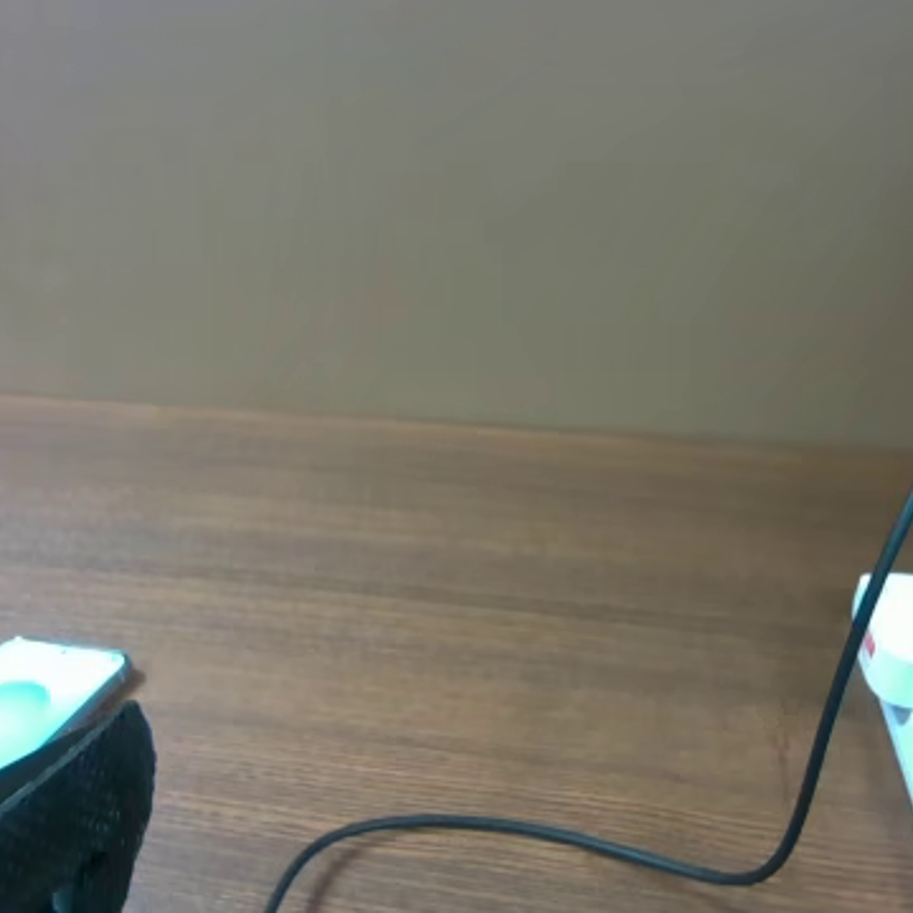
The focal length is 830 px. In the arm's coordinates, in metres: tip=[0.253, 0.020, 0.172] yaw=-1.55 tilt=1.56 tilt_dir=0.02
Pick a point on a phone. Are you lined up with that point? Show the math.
Phone: at (36, 686)
Going straight down, the gripper lands: below the picture
Offset right in the picture: about -0.222 m
Offset up in the picture: about 0.207 m
Picture right, in the arm's axes = (cos(yaw), sin(yaw)) = (cos(-1.55), sin(-1.55)) = (0.021, -1.000)
Picture up, in the arm's axes = (-sin(yaw), cos(yaw)) = (1.000, 0.021)
Move = offset right * picture right + offset up * picture up = -0.222 * (0.021, -1.000) + 0.207 * (1.000, 0.021) = (0.202, 0.226) m
Target = tip + move = (0.253, 0.020) + (0.202, 0.226) = (0.455, 0.246) m
Length of the move = sqrt(0.202^2 + 0.226^2) = 0.303 m
Lined up (within 0.02 m)? 0.303 >= 0.02, so no
